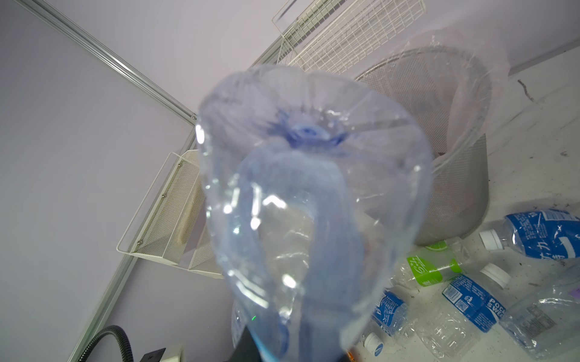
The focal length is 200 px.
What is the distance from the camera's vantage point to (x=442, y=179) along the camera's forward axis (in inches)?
10.03

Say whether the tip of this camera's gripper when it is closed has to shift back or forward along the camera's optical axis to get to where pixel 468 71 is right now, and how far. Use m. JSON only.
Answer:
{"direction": "forward", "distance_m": 0.155}

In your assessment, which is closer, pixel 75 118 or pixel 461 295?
pixel 461 295

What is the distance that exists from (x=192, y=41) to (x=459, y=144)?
65.8cm

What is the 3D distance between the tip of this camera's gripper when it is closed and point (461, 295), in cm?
37.5

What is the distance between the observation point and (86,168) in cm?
55.7

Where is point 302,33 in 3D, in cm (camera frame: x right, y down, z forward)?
(3.8, -32.3, 49.4)

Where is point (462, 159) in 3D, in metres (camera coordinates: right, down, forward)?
(0.216, -0.018, 0.251)

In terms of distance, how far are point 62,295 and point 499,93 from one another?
0.864m

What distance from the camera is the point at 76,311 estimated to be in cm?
48.2

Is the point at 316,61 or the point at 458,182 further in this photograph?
the point at 316,61

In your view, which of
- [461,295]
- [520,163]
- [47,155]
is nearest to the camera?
[461,295]

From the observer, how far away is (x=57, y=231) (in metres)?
0.493

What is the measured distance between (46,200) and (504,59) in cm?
88.3

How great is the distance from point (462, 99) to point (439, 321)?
1.171ft

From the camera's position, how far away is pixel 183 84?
69.6 cm

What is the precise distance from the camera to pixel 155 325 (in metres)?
0.570

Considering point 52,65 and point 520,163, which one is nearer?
point 520,163

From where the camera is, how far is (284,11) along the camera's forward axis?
47.6 cm

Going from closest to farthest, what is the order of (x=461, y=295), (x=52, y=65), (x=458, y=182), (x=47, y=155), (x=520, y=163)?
(x=458, y=182), (x=461, y=295), (x=520, y=163), (x=47, y=155), (x=52, y=65)

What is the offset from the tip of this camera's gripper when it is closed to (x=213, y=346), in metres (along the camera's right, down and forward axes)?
(-0.234, 0.469, 0.564)

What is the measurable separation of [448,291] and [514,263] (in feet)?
0.390

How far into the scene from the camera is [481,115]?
0.220 m

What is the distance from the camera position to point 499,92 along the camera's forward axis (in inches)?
8.65

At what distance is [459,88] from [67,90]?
0.897 m

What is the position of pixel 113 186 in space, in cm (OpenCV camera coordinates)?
(-49.9, 3.1, 58.9)

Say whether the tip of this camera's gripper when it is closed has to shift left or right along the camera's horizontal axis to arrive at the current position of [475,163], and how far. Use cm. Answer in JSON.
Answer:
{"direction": "right", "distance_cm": 26.4}
